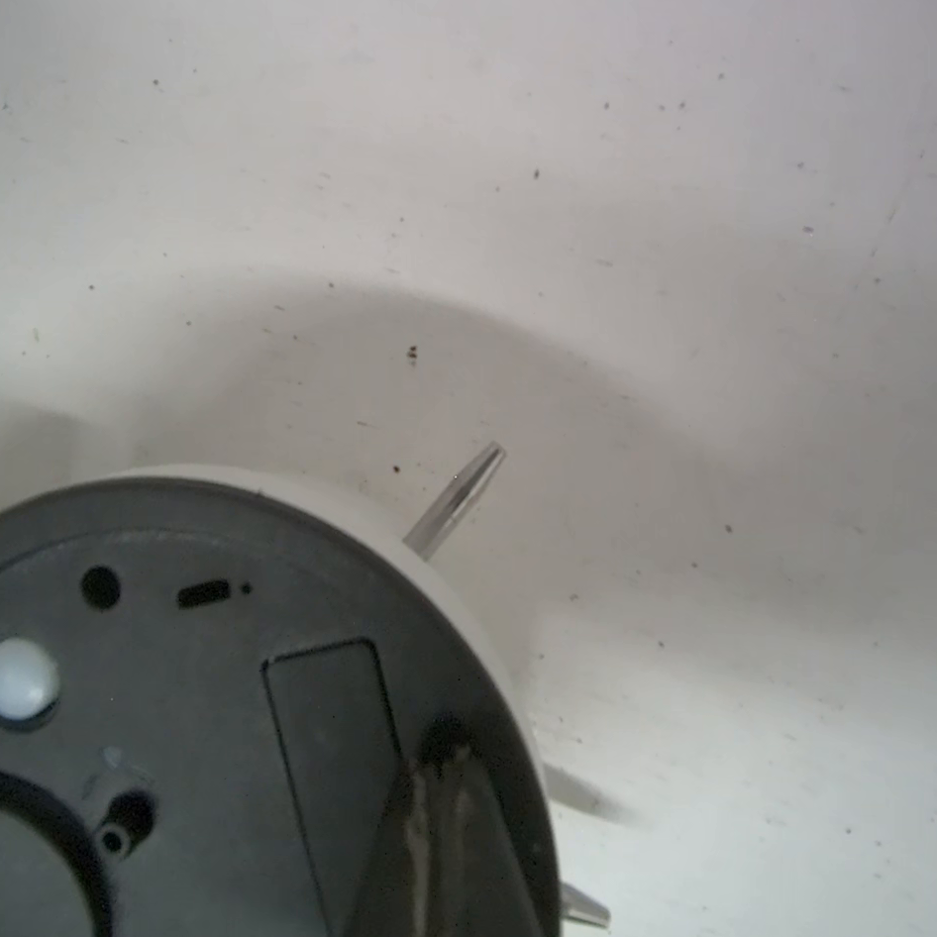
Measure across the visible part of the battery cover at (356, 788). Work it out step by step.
Real size ≈ 1.3 cm
Edges: (294, 804), (394, 779)
Apparent size = √((394 − 294)² + (804 − 779)²) = 103 px
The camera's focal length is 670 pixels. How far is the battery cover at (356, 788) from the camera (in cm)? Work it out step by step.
Distance from the camera = focal length × real size / apparent size = 670 × 1.3 / 103 = 8.5 cm
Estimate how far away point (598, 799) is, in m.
0.136
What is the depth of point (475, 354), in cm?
12.6
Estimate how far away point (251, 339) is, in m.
0.129
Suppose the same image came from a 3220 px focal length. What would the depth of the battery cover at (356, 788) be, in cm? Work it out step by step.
Distance from the camera = focal length × real size / apparent size = 3220 × 1.3 / 103 = 40.6 cm
